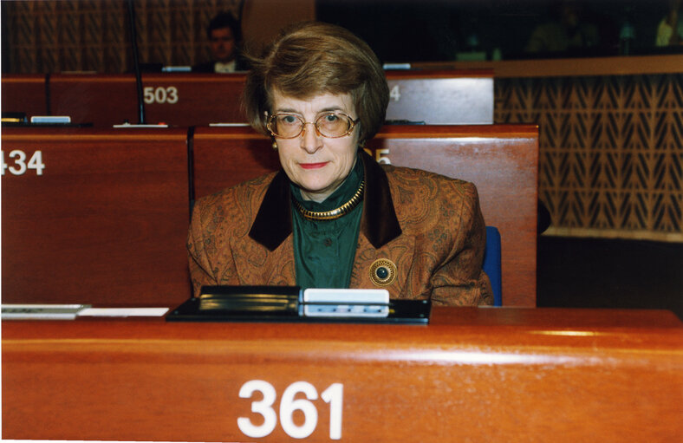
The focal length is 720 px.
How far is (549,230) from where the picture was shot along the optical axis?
229 inches

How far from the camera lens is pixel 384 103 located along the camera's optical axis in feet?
5.26

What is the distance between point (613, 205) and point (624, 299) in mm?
1710

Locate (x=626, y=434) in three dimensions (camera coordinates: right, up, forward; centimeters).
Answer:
(20, -15, 51)

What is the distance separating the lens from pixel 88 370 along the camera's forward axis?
54 cm

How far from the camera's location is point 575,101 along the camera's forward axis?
18.4 ft

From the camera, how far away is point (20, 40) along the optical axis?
6910 mm

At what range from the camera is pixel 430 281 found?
1500 millimetres

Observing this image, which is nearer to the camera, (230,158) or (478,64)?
(230,158)

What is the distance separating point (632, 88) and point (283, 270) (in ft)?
15.3

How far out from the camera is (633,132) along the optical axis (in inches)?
215

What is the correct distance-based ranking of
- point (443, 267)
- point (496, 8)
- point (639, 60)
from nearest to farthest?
point (443, 267), point (496, 8), point (639, 60)

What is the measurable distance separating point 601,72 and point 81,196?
4.50 meters

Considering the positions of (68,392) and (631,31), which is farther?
(631,31)

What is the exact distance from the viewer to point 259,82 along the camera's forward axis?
5.23 feet

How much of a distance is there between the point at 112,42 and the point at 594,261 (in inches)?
188

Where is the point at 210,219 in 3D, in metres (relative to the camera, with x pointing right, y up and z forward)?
(-0.29, 0.00, 1.57)

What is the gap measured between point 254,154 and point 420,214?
21.0 inches

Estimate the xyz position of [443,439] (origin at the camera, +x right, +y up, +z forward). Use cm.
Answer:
(8, -16, 53)

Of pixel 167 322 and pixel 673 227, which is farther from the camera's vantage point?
pixel 673 227

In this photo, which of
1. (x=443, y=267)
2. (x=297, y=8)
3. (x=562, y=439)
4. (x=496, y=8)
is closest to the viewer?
(x=562, y=439)

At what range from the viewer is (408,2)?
7.14 metres

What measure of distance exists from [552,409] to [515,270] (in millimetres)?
1293
